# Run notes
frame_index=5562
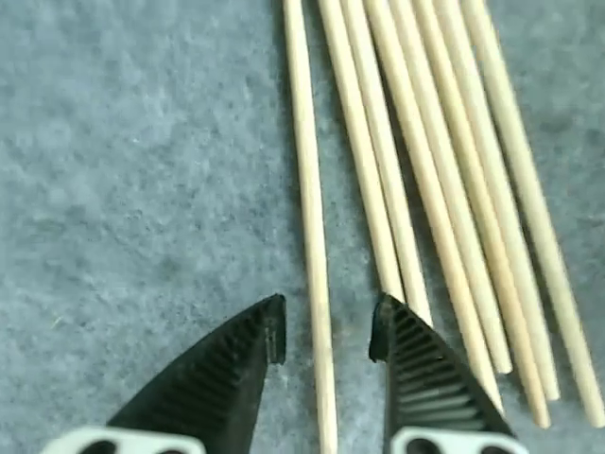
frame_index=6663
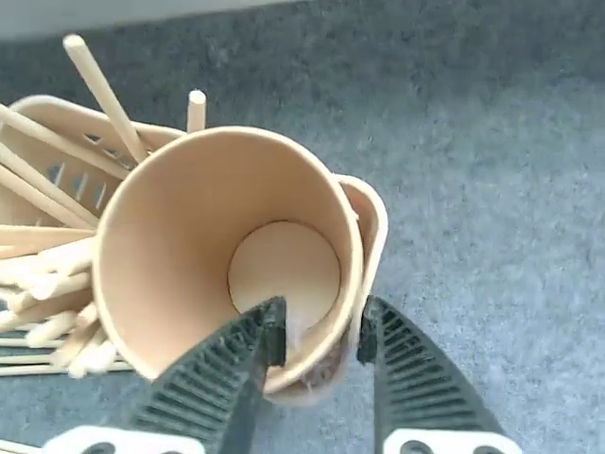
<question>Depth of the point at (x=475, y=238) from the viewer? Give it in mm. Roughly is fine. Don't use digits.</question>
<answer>two hundred ninety-two millimetres</answer>
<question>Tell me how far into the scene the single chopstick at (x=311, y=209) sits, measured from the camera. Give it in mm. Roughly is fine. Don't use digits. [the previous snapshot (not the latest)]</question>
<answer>one hundred twenty-three millimetres</answer>
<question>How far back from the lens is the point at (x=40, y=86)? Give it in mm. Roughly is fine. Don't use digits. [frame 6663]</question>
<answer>three hundred forty-nine millimetres</answer>
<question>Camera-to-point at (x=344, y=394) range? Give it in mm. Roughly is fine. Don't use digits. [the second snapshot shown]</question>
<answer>two hundred seventy-eight millimetres</answer>
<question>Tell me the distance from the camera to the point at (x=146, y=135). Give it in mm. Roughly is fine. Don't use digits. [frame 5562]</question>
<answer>one hundred twenty millimetres</answer>
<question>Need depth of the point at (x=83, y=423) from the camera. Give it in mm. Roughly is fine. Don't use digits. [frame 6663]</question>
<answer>two hundred eighty-seven millimetres</answer>
